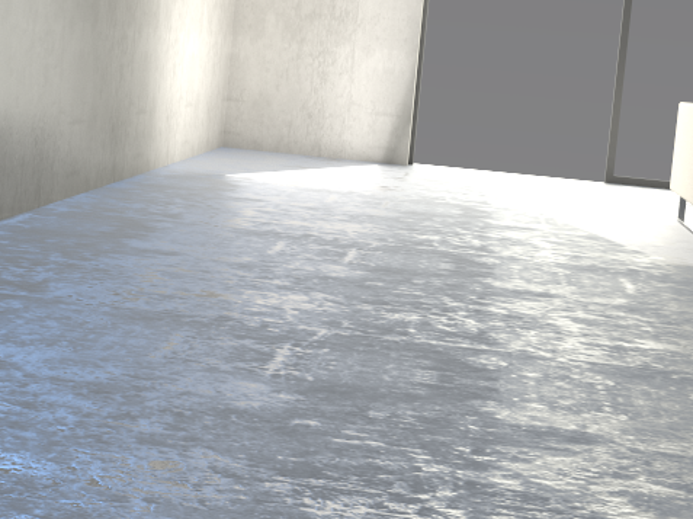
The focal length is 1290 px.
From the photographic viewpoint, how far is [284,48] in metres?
8.11

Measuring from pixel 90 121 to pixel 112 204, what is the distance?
45cm

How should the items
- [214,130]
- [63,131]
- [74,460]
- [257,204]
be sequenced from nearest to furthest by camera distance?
[74,460] → [63,131] → [257,204] → [214,130]

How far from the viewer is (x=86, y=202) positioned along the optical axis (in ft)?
16.9

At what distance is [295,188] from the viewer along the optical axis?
633 cm

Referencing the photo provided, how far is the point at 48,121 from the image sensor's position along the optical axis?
4.88 metres

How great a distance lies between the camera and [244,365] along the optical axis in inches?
112

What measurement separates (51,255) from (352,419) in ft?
5.62

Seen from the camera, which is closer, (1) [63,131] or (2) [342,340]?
(2) [342,340]

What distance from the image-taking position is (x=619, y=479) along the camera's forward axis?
7.64ft

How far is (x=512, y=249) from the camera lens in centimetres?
497

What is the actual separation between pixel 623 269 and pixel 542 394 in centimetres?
198

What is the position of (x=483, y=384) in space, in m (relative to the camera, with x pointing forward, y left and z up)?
(2.89, -0.30, -0.27)

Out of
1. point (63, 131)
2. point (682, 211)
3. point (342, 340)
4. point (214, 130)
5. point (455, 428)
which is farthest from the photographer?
point (214, 130)

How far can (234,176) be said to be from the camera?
660cm

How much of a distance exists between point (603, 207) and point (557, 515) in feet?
15.8

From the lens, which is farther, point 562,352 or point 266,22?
point 266,22

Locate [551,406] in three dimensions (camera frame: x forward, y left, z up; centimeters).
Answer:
(277, -43, -31)

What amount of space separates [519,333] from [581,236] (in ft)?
7.13

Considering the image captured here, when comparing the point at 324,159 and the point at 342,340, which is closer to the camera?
the point at 342,340

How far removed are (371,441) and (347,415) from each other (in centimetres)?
16

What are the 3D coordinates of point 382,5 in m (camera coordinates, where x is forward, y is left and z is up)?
(8.01, -0.23, 1.60)

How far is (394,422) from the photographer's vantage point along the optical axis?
8.33ft
